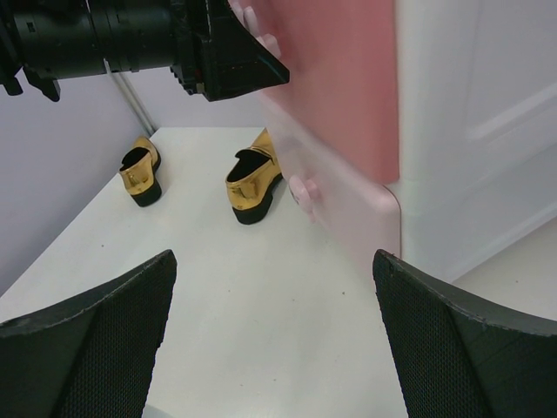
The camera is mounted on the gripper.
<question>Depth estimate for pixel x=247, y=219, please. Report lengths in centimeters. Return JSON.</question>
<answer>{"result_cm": 69.6}</answer>
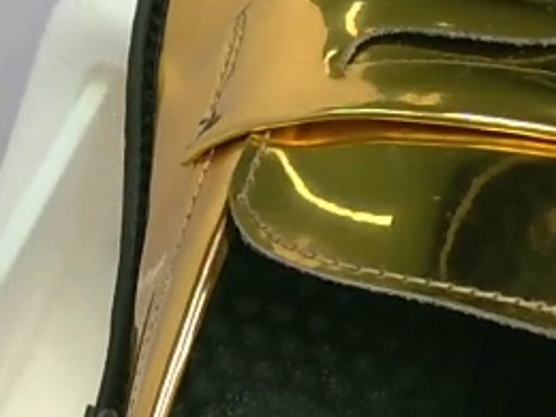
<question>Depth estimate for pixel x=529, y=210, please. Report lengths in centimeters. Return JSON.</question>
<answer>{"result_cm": 11.9}</answer>
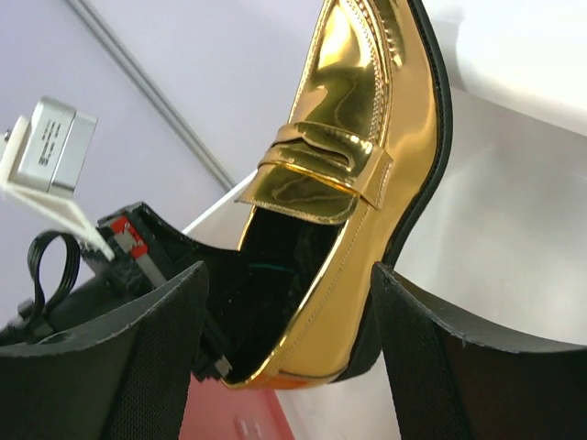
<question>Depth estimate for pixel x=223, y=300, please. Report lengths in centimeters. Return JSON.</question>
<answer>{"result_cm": 20.7}</answer>
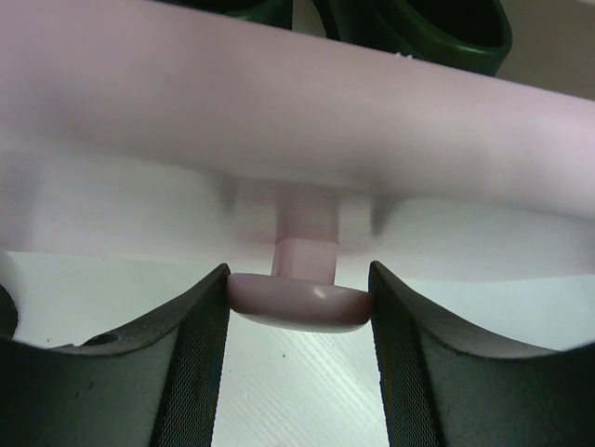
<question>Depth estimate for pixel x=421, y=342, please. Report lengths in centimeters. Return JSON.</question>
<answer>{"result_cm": 7.9}</answer>
